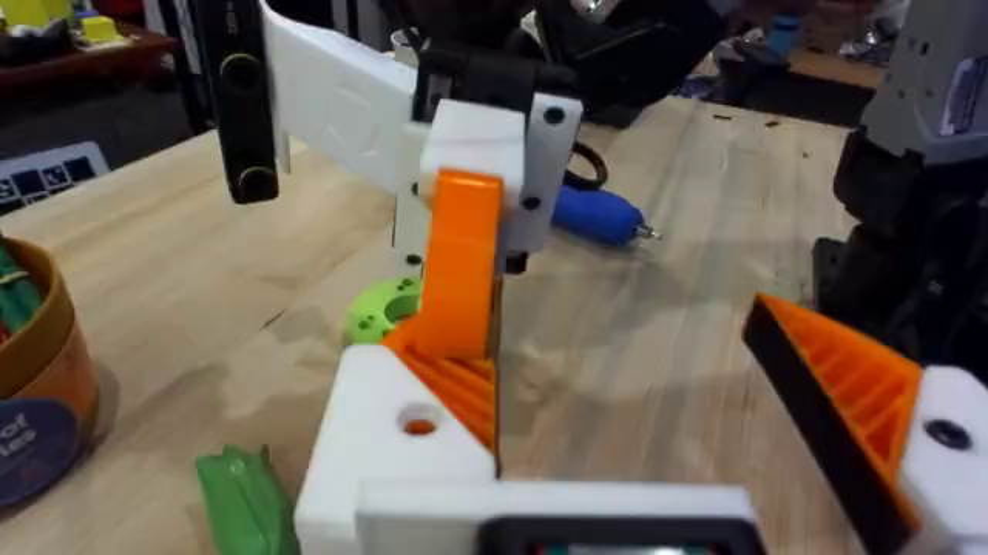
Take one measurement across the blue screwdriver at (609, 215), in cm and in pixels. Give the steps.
True size ≈ 4.5 cm
Endpoints: (601, 243), (615, 195)
Apparent size = √((615 - 601)² + (243 - 195)²) = 50 px
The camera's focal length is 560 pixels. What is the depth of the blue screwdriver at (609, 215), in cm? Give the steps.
Depth = focal length × true size / apparent size = 560 × 4.5 / 50 = 50.4 cm
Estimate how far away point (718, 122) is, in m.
0.83
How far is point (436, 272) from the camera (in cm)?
15.7
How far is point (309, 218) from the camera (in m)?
0.55
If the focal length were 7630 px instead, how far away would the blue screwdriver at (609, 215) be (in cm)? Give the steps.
Depth = focal length × true size / apparent size = 7630 × 4.5 / 50 = 686.7 cm
